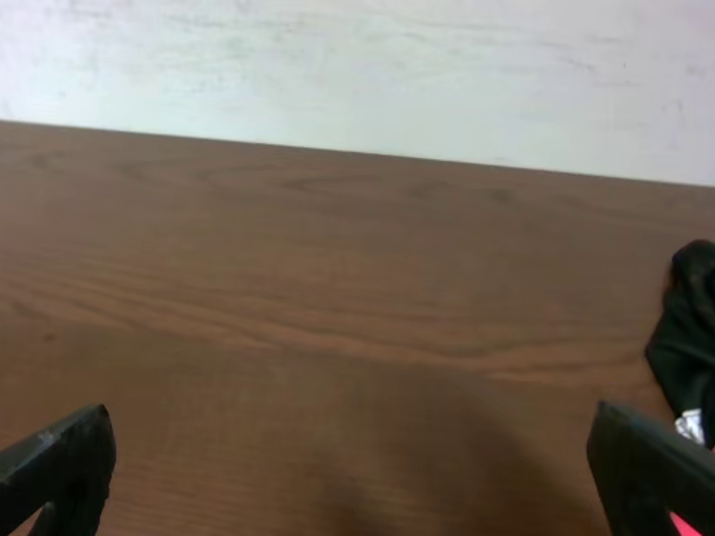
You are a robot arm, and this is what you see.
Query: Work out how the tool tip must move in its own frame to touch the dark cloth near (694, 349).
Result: Right: 24.2 centimeters, down: 12.1 centimeters and forward: 21.0 centimeters.
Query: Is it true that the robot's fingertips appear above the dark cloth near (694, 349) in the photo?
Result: No.
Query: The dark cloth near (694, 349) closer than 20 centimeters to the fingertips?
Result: No.
